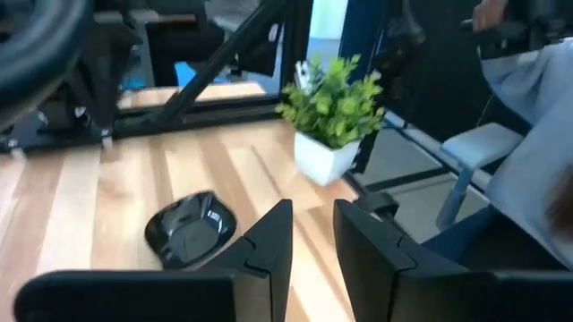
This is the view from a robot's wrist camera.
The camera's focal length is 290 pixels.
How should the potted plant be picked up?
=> Grip the white pot gently and keep it upright, avoiding the leaves.
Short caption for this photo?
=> Robot gripper above a wooden tabletop
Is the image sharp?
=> No, it's somewhat blurry
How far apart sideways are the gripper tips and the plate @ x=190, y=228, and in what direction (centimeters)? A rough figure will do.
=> left by 11 centimetres
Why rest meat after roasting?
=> Resting lets the juices settle, so less is lost when the meat is cut.
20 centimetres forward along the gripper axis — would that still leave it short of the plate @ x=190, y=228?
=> no
